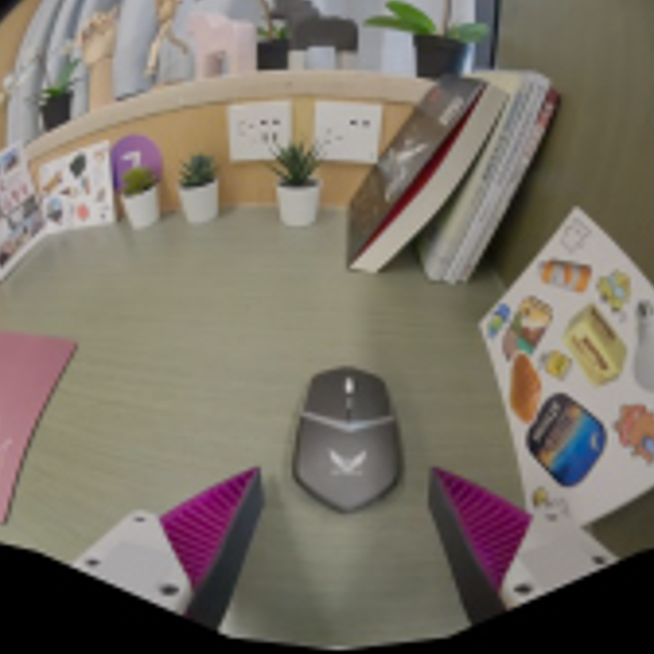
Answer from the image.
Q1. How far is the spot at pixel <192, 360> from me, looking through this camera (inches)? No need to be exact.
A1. Roughly 11 in.

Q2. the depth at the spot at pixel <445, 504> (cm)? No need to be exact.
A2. Roughly 12 cm.

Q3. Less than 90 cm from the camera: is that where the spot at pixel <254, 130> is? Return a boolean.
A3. True

